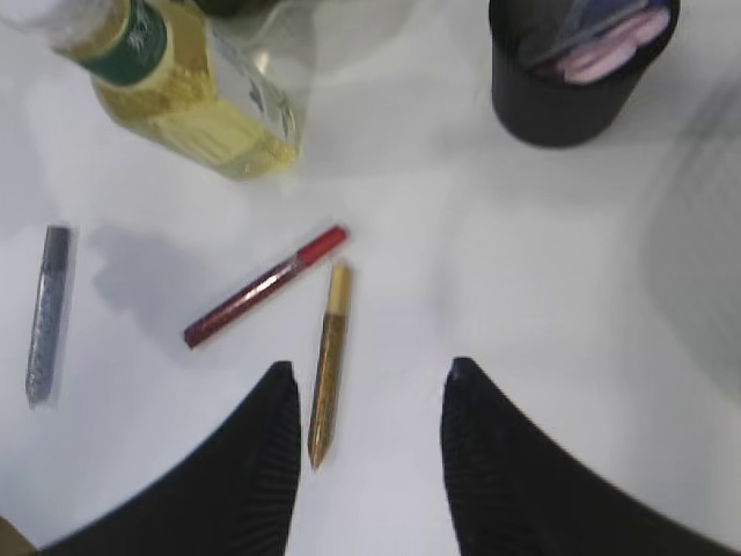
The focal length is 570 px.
1. I need the pen holder at x=576, y=70 at the bottle. Do I move it left or right in the picture? Answer in JSON.
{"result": "left"}
2. Given the location of the gold pen at x=329, y=358, what camera-frame translation (left/right, up/down, forward/back) would bring the silver pen at x=48, y=312 to it? Answer in m. Use signs: + is right and up and forward. Answer in JSON.
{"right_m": 0.204, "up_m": -0.024, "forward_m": -0.053}
3. With respect to the silver pen at x=48, y=312, where is the pen holder at x=576, y=70 in depth from the camera: farther or closer? Answer in JSON.
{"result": "closer"}
4. Considering only the vertical axis of the image, is the gold pen at x=329, y=358 down or up from the pen holder at x=576, y=70? Answer in JSON.
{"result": "down"}
5. Compared with the silver pen at x=48, y=312, is the bottle closer to the camera or farther from it? Answer in JSON.
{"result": "closer"}
6. For reaching the bottle, does the gold pen at x=329, y=358 go up or down in the picture? Answer in JSON.
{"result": "up"}
